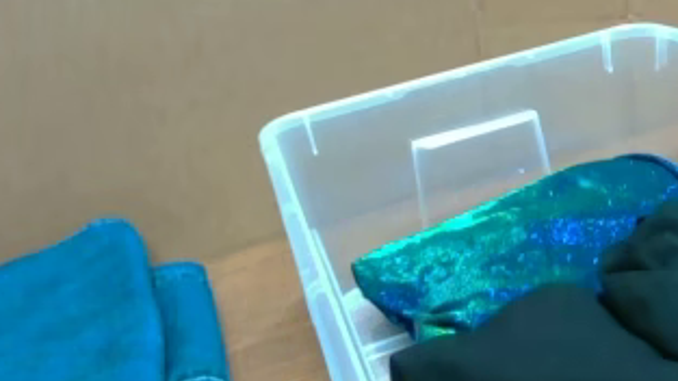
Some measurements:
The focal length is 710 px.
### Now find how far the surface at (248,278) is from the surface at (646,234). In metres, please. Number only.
0.333

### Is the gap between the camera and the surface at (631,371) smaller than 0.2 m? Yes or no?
no

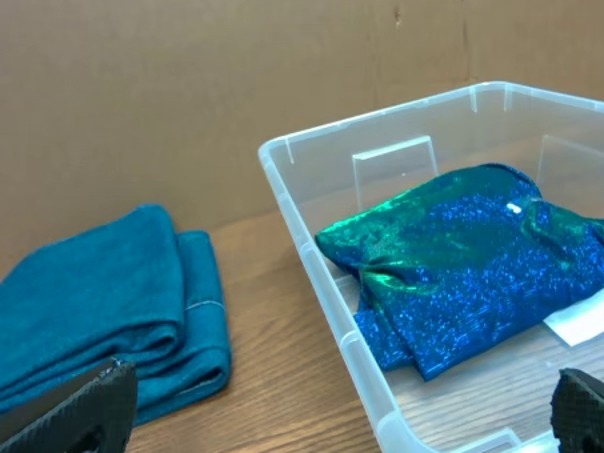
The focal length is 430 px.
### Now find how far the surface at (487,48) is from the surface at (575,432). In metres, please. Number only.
0.631

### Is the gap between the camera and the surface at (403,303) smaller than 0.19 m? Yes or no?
no

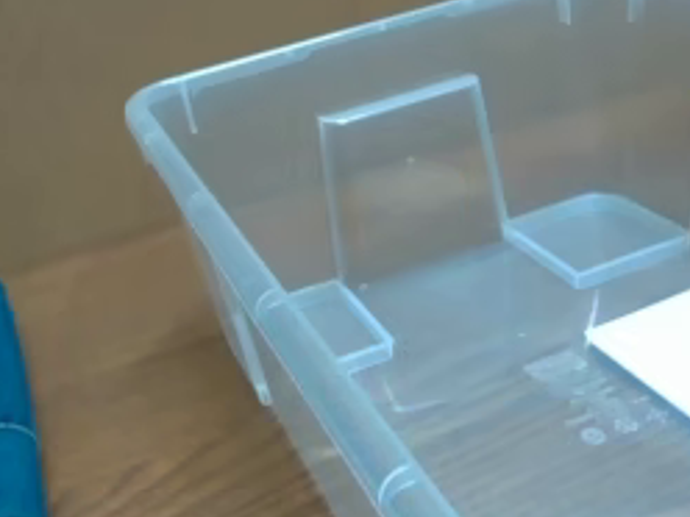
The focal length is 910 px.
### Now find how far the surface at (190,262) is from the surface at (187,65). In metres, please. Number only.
0.130

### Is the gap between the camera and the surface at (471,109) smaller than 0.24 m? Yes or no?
no

